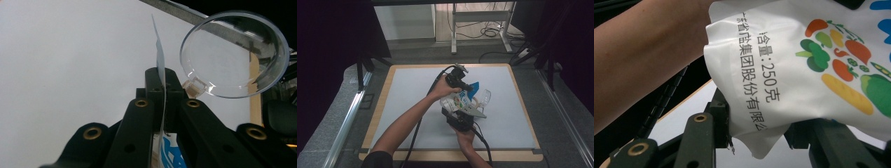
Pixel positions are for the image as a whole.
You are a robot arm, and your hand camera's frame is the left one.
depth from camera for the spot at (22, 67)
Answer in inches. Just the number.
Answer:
9.0
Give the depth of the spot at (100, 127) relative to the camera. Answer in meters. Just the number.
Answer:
0.064
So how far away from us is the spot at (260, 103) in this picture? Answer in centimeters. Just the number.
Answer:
31.4
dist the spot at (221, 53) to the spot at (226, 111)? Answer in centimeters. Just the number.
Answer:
13.8
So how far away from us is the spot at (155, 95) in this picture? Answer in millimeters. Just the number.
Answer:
91
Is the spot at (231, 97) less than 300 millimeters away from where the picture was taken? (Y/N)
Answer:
Y
